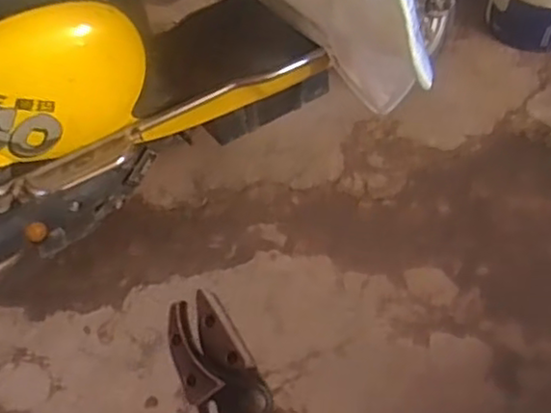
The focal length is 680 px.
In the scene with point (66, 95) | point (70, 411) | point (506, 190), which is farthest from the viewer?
point (506, 190)

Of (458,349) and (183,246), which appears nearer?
(458,349)

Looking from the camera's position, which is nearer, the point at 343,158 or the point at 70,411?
the point at 70,411

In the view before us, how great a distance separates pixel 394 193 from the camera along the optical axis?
155.3 centimetres

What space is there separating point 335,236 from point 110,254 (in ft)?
1.717

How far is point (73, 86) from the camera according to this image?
1196 mm

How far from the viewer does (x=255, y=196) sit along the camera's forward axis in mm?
1562

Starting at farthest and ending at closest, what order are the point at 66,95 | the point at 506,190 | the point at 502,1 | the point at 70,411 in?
the point at 502,1 → the point at 506,190 → the point at 70,411 → the point at 66,95

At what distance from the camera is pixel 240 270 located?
1.501 m

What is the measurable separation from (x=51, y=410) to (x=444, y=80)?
1.194 meters

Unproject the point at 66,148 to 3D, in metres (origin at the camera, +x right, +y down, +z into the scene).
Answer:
(-0.380, -0.105, 1.235)

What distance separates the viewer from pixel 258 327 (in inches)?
56.37

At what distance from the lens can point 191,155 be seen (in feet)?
5.449

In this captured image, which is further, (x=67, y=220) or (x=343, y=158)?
(x=343, y=158)

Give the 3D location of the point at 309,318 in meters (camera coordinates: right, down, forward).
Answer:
(0.072, 0.236, 1.438)

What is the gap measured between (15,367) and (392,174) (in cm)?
92.2

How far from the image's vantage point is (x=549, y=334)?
4.534 ft

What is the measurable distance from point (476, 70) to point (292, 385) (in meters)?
0.944

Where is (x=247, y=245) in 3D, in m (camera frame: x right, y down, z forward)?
(-0.064, 0.086, 1.525)

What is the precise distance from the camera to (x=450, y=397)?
130.4 centimetres

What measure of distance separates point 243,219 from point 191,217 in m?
0.127

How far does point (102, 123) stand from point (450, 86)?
0.887m

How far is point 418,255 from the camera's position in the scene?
148.1cm
